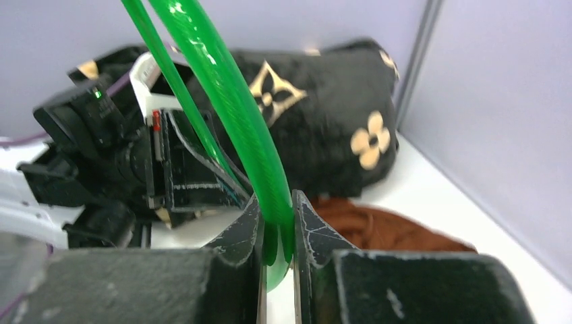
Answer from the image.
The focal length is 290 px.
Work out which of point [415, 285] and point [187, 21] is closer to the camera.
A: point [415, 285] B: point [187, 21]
A
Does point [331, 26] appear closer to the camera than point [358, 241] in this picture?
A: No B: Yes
A
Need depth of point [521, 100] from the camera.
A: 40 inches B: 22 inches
B
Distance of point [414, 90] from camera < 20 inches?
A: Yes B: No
B
